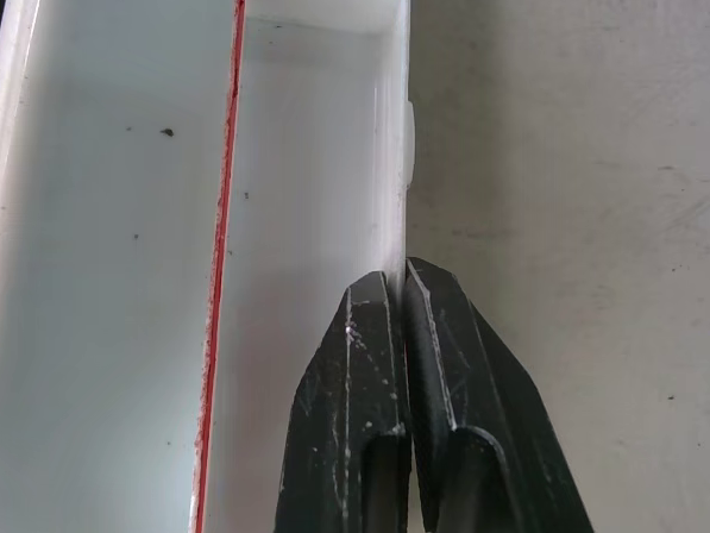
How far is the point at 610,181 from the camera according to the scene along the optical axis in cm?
13.3

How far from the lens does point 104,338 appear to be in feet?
0.33

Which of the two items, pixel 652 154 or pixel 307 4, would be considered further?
pixel 652 154

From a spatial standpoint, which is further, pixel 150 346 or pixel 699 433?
pixel 699 433

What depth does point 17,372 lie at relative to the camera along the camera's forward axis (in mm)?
97

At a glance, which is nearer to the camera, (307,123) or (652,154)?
(307,123)

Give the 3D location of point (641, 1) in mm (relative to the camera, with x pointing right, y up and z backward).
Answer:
(93, 86, -148)

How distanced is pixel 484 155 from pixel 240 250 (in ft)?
0.23

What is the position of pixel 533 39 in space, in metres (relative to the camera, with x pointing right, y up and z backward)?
(0.053, 0.067, -0.136)

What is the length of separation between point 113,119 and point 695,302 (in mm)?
161

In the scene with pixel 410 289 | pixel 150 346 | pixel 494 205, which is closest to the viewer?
pixel 410 289

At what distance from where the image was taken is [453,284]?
7.8cm

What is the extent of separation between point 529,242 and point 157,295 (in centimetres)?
9.3

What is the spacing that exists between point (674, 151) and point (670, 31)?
0.139 ft

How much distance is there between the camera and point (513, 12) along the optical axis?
13.7 cm

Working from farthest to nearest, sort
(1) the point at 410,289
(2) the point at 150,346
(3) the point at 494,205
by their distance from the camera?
(3) the point at 494,205 → (2) the point at 150,346 → (1) the point at 410,289

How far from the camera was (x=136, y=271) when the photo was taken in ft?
0.34

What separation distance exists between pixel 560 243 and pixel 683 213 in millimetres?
44

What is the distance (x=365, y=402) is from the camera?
2.41 inches

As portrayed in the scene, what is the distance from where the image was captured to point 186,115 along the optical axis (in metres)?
0.11

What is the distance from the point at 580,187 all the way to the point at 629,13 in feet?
0.21

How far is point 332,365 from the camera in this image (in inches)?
2.62

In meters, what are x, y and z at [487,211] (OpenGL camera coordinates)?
(0.034, 0.014, -0.122)
